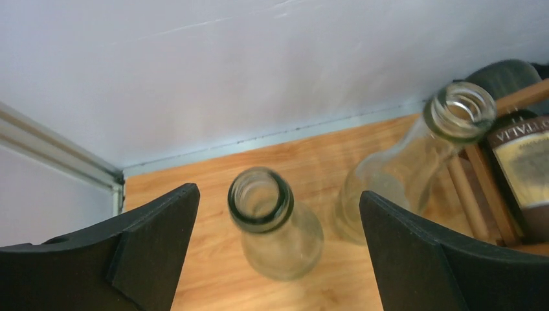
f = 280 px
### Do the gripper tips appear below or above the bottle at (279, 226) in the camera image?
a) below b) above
b)

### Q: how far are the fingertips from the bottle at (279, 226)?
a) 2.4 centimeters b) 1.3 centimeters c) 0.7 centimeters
a)

